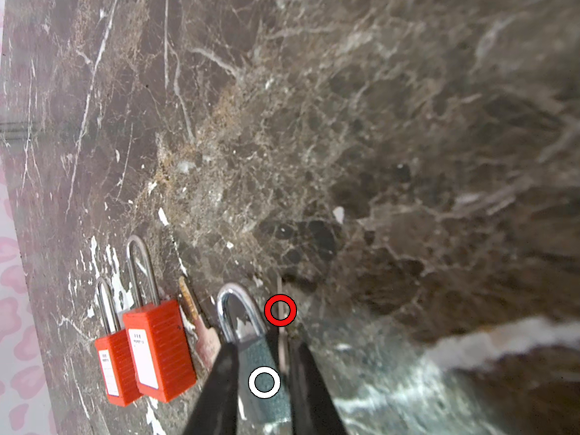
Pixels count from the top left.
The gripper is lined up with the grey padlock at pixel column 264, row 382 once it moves 2 mm to the right and 35 mm down.
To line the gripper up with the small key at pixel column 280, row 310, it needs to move 9 mm to the right.
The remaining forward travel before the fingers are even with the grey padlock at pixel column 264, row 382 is 16 mm.
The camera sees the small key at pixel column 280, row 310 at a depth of 130 mm.
